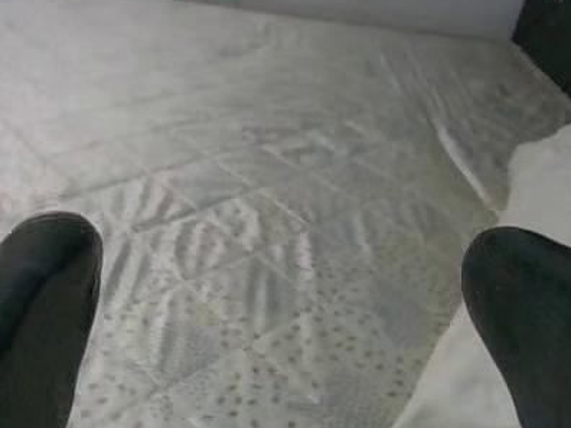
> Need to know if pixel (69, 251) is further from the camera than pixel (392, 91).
No
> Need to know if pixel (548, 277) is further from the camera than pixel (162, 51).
No
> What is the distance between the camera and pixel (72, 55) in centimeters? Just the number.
101.0
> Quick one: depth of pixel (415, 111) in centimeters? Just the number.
104.8
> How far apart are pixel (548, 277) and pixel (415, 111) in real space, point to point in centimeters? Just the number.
100.0
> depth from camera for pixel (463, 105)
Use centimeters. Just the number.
109.8
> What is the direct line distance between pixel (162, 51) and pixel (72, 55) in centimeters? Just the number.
16.4
